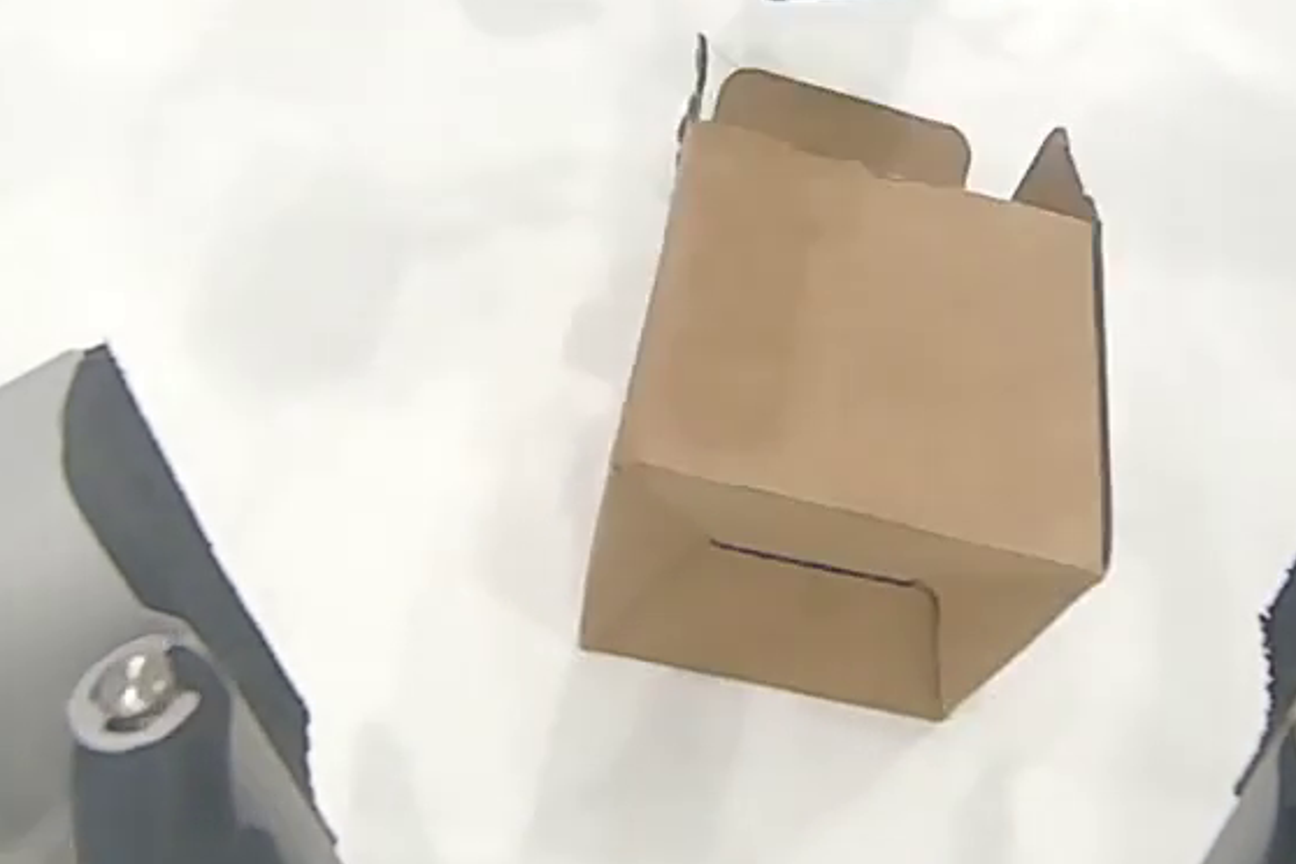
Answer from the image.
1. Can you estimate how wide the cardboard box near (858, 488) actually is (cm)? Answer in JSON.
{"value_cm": 8.1}
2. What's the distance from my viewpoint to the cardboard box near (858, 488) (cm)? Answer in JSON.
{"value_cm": 17.8}
